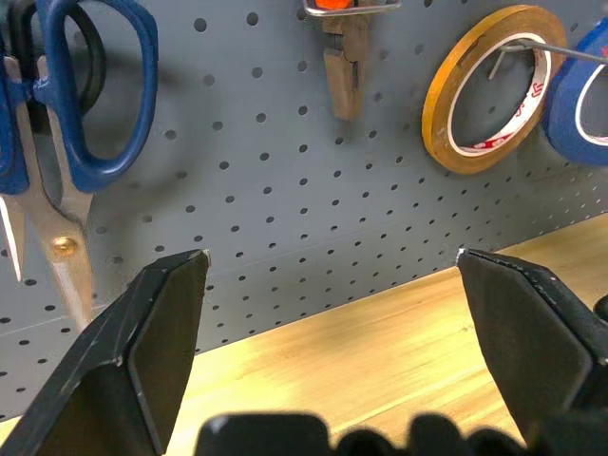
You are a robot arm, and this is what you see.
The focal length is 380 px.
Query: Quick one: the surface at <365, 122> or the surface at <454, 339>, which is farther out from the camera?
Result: the surface at <454, 339>
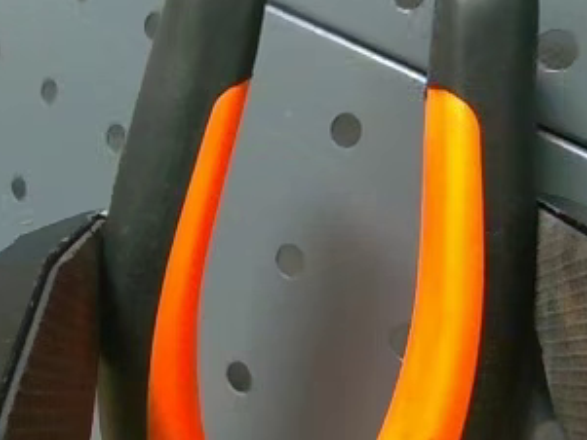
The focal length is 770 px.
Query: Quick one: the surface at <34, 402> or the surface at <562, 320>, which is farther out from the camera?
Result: the surface at <562, 320>
